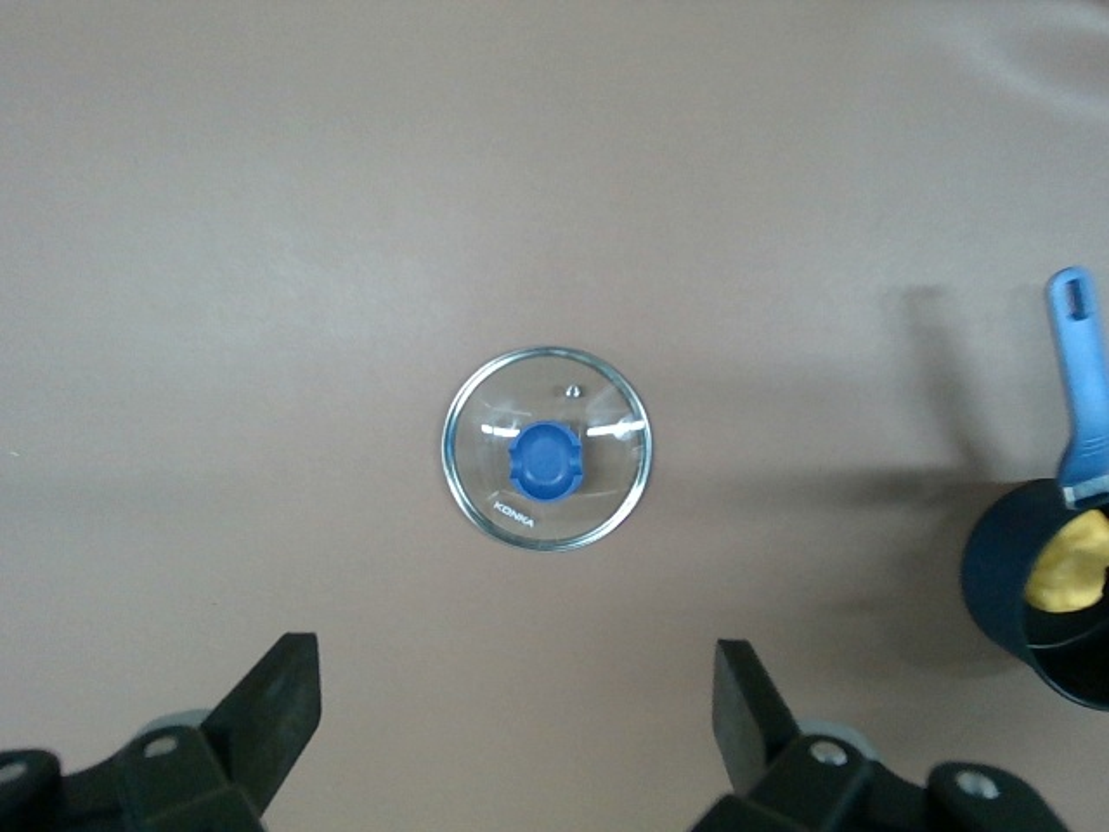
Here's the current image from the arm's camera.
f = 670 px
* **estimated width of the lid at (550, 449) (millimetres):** 173
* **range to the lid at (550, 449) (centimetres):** 50
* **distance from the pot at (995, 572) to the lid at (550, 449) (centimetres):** 37
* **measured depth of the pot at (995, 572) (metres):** 0.53
